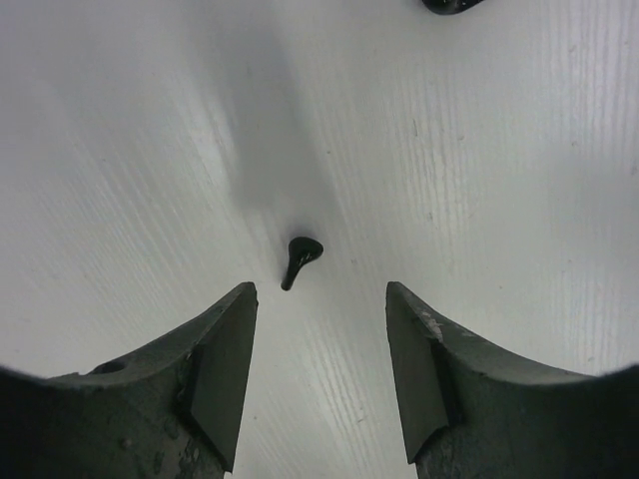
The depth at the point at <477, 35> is 15 centimeters.
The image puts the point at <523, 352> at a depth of 23 centimeters.
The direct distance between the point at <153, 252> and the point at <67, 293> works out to 5 centimeters.
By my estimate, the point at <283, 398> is 24 centimeters from the camera.
